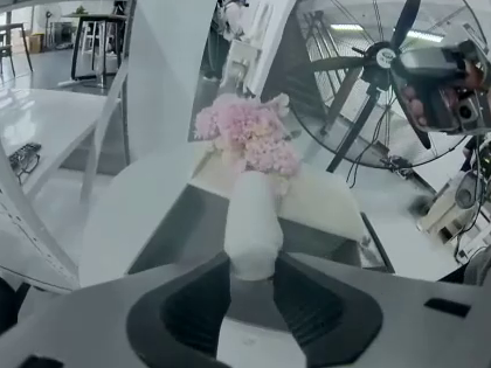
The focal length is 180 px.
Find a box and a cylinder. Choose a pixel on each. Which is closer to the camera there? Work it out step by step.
Box: at (180, 228), depth ≈ 20.8 cm
Cylinder: at (253, 215), depth ≈ 11.2 cm
Depths: 11.2 < 20.8
Closer to the camera: cylinder
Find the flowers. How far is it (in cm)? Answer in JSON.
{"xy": [247, 132], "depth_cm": 21.1}
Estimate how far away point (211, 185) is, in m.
0.20
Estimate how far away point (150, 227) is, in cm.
16.1
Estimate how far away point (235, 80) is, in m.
2.68
